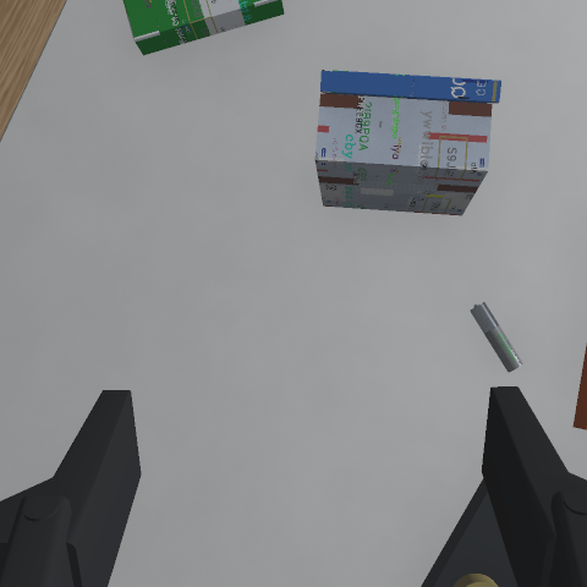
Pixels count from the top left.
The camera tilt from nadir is 9°.
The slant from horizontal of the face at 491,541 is 0°.
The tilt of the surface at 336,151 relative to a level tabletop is 0°.
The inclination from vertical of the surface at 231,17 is 1°.
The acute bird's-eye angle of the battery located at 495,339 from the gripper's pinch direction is 60°.
